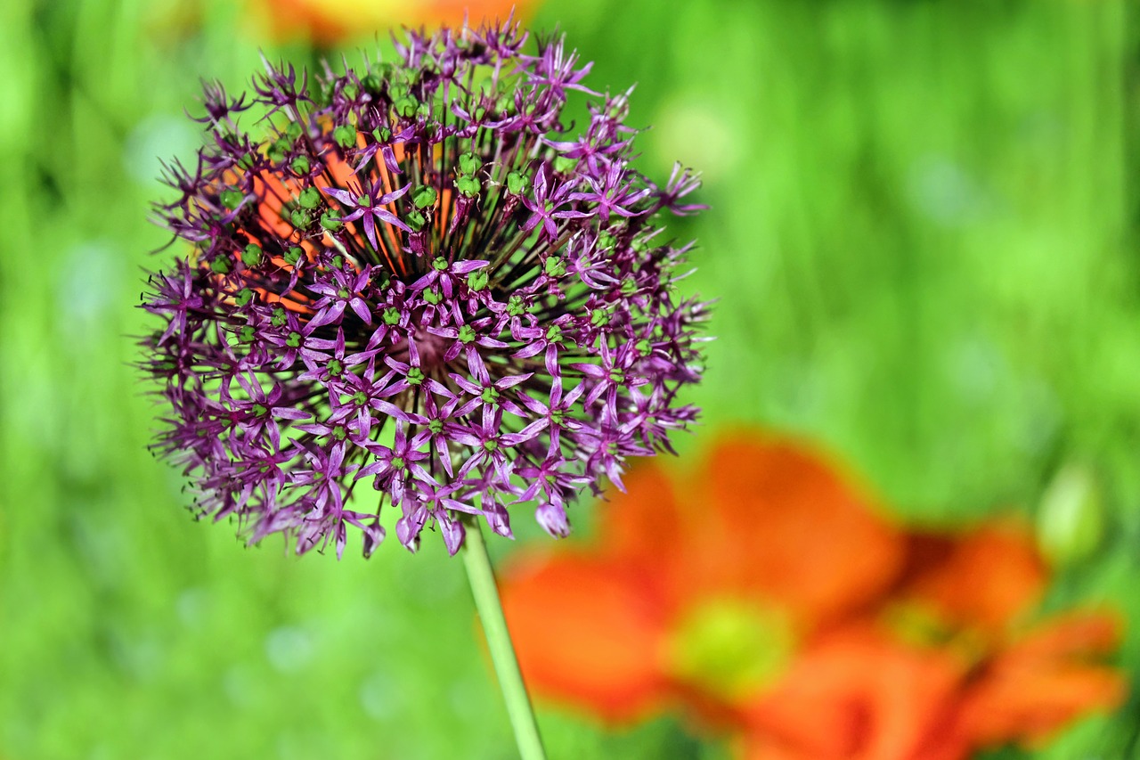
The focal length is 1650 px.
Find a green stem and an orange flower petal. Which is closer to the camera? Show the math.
Green stem: pixel (500, 641), depth ≈ 22.9 cm
Orange flower petal: pixel (788, 528), depth ≈ 35.4 cm
Comparison: 22.9 < 35.4
Answer: green stem
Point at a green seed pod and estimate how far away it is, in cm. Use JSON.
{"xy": [1070, 516], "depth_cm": 32.5}
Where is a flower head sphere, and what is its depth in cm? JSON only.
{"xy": [418, 296], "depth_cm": 23.6}
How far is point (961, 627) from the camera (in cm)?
35.2
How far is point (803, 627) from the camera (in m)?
0.355
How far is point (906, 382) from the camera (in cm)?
42.1
